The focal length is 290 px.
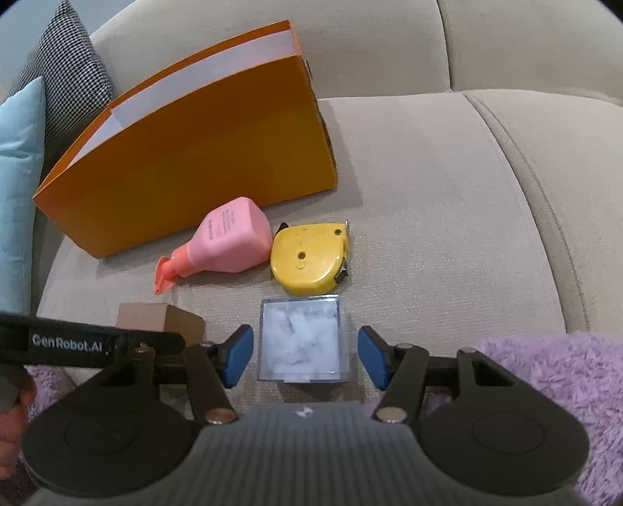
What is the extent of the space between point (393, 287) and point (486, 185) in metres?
0.107

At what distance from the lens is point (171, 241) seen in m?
0.247

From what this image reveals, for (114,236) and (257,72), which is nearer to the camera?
(257,72)

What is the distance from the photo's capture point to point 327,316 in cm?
12.8

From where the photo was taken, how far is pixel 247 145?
0.189m

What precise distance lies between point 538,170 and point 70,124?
2.182 ft

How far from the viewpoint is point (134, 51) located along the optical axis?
1.046 ft

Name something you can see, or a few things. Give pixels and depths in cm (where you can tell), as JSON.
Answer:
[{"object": "sofa", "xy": [428, 195], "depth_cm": 18.8}, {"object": "brown block", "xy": [162, 319]}, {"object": "clear plastic cube", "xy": [302, 339]}, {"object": "yellow tape measure", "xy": [310, 257], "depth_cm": 17.4}]

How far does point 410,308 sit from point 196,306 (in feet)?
0.477

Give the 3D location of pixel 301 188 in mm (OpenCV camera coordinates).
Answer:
(-1, -59, 219)

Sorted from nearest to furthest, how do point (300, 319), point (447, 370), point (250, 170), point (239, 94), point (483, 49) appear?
point (447, 370) < point (300, 319) < point (239, 94) < point (250, 170) < point (483, 49)

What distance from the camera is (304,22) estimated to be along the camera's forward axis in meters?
0.289

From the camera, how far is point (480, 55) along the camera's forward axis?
27.1 cm

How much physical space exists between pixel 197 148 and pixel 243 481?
19.9 cm

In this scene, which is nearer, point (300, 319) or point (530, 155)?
point (300, 319)

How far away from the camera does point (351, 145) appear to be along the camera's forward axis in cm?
23.5

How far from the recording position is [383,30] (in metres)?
0.282

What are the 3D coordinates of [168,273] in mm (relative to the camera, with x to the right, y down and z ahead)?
(-105, 7, 212)
